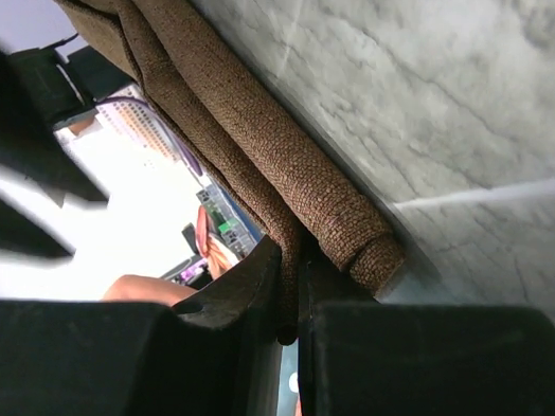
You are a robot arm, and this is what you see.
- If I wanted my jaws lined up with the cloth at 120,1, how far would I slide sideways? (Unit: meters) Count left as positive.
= 0.062
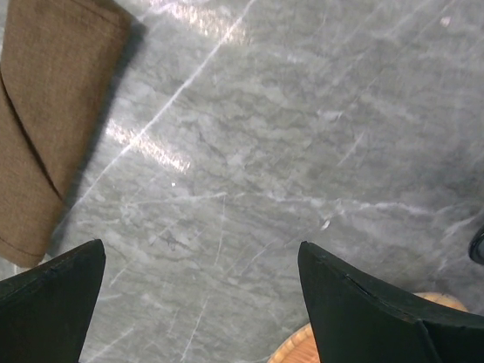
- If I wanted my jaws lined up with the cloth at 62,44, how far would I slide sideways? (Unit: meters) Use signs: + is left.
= 0.105
